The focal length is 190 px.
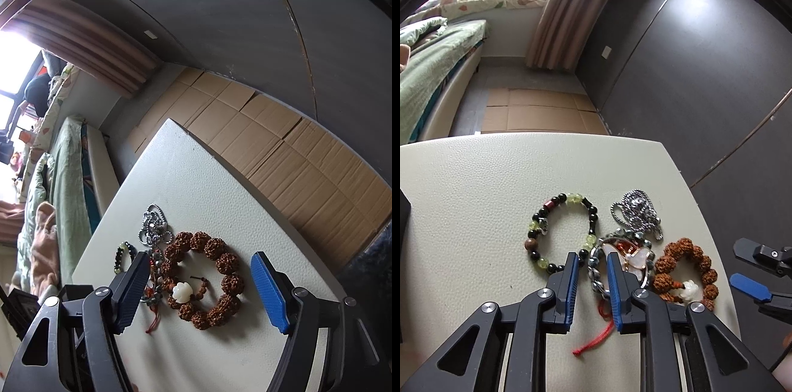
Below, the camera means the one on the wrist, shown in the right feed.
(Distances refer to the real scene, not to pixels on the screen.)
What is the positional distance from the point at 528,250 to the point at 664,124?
0.72 m

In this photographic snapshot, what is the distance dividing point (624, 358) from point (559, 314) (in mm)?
93

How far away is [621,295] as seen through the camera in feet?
0.24

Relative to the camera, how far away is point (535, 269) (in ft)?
0.39

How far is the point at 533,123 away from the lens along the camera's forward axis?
0.85m

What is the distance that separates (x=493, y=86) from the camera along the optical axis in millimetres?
918

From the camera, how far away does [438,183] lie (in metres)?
0.12

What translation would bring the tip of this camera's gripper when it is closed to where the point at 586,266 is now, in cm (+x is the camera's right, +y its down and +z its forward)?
(-0.4, 1.0, 0.8)

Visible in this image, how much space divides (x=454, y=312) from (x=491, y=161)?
0.13 meters

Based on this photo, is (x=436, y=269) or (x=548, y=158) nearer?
(x=436, y=269)

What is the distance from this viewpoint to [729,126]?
0.44m

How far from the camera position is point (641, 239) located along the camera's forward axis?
0.510 ft

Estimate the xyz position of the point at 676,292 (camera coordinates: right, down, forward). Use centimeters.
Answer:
(7.0, 8.2, 13.3)

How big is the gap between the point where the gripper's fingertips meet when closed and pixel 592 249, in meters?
0.01

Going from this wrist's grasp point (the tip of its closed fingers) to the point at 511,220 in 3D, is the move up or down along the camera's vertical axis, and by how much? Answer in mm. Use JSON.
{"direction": "up", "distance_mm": 26}

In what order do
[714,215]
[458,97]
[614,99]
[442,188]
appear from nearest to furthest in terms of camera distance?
1. [442,188]
2. [714,215]
3. [458,97]
4. [614,99]

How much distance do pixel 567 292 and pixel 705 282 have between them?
0.16 m

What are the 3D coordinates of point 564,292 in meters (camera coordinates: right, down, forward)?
(-0.014, 0.044, 0.075)

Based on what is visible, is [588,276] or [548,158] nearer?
[588,276]

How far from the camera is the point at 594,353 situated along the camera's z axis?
0.323 feet

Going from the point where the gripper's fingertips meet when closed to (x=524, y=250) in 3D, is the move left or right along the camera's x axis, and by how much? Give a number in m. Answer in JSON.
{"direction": "left", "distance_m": 0.049}

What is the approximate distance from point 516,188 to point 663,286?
0.15 metres

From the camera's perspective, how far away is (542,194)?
154 mm

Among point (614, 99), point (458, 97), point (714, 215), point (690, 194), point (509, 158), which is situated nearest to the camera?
point (509, 158)

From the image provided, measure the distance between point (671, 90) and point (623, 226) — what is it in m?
0.69

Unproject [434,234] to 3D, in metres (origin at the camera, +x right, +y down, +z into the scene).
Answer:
(-0.121, 0.026, 0.098)

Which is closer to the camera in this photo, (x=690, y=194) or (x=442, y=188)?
(x=442, y=188)
